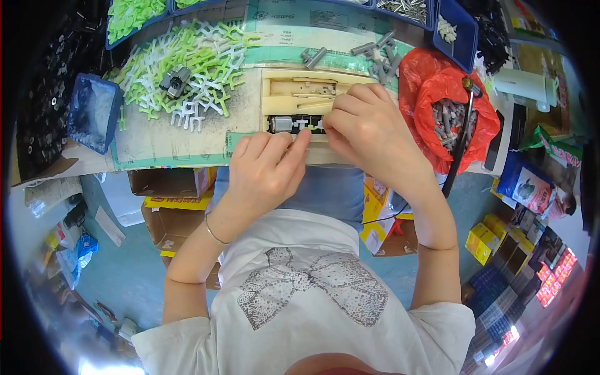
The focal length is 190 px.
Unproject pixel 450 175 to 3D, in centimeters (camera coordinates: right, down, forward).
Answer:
(28.2, -2.4, 28.9)

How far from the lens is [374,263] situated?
146.9cm

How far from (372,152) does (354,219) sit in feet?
0.905

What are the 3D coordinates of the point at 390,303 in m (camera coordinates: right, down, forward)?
(0.104, 0.137, 0.181)

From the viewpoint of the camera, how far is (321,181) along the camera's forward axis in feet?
1.194

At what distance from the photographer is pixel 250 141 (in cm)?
19.0

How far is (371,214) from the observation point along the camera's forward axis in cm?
86.0

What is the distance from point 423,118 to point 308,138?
17.0cm

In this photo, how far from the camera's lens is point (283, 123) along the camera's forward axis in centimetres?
21.5

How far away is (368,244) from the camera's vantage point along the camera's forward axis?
2.722ft

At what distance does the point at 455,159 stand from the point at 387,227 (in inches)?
20.06

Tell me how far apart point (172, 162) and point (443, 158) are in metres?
0.441

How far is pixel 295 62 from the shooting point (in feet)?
0.672

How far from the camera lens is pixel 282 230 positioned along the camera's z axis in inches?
13.06

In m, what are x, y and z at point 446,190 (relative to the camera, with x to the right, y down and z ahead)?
(0.279, 0.005, 0.299)

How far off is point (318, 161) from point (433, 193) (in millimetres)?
161

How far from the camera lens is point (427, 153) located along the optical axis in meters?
0.272

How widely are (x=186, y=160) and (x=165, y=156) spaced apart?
0.038 meters
